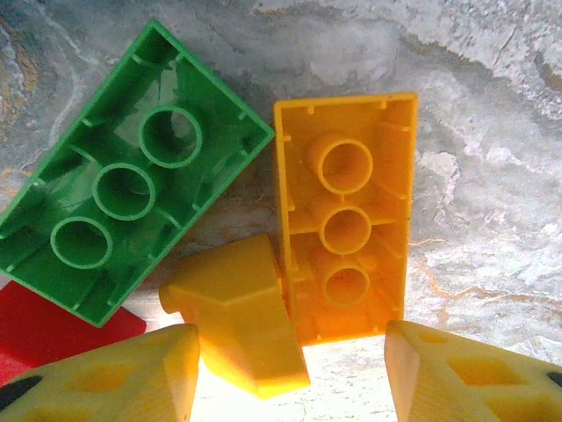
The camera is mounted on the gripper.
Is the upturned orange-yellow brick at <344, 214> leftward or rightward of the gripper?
My answer: right.
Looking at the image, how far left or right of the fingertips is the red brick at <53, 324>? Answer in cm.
Roughly 6.1 cm to the left for the red brick at <53, 324>.
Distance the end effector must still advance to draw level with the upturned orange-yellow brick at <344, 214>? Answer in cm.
Around 1.5 cm forward.
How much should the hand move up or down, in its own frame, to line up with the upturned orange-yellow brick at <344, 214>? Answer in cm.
For the arm to point straight at the upturned orange-yellow brick at <344, 214>, its up/down shift in the gripper's frame is 3.1 cm up.
